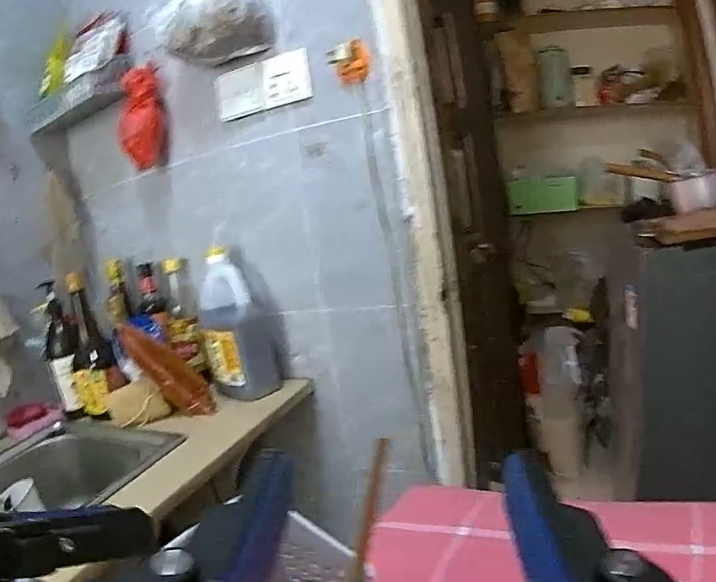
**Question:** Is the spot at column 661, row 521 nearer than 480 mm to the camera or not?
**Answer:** yes

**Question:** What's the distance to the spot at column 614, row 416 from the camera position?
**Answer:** Looking through the camera, the spot at column 614, row 416 is about 1453 mm away.

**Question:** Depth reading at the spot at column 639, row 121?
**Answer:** The distance from the camera to the spot at column 639, row 121 is 1706 mm.

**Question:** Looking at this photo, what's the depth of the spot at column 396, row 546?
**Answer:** Along the camera's viewing axis, the spot at column 396, row 546 is 423 mm out.

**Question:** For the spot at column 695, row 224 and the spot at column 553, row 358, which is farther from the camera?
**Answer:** Of the spot at column 695, row 224 and the spot at column 553, row 358, the more remote from the camera is the spot at column 553, row 358.

